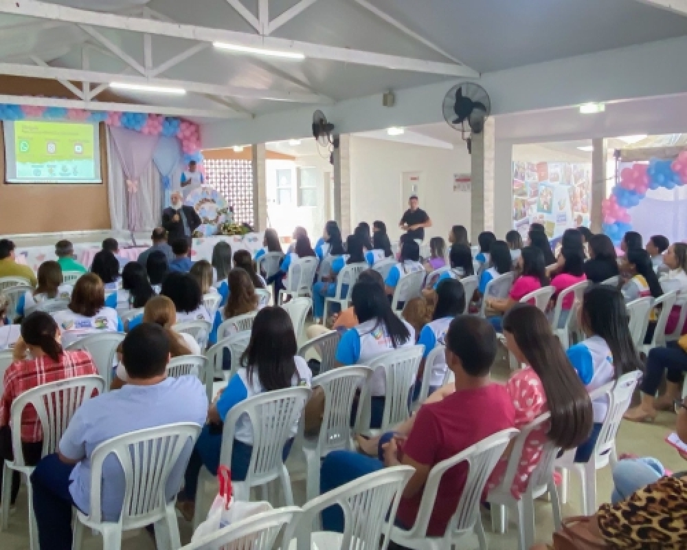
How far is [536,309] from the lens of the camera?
2.45 meters

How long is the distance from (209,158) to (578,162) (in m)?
7.72

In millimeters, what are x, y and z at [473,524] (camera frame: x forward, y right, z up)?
(2283, 435, -835)

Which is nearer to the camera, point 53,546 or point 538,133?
point 53,546

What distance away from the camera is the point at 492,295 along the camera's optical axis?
216 inches

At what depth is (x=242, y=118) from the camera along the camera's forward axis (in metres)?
12.8

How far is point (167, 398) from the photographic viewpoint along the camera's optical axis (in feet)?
7.64

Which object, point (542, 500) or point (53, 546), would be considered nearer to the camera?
point (53, 546)

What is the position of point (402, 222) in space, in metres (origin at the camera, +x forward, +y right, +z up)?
(9.20, 0.79, 0.71)

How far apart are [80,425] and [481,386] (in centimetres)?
130

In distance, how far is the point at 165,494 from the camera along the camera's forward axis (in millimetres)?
2367

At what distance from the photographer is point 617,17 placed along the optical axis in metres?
6.16

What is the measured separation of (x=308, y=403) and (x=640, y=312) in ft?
8.03

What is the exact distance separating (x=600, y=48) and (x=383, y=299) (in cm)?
499

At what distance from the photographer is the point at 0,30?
9000mm

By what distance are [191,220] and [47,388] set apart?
869 cm

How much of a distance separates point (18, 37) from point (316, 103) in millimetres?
4356

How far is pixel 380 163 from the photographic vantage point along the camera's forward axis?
14.2 meters

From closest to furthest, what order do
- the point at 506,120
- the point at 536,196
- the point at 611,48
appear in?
the point at 611,48
the point at 506,120
the point at 536,196

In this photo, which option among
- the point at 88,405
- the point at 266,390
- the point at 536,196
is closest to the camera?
the point at 88,405

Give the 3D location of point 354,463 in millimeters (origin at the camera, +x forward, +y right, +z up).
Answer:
(2330, 36, -644)

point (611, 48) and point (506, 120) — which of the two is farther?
point (506, 120)

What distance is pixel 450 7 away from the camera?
674cm
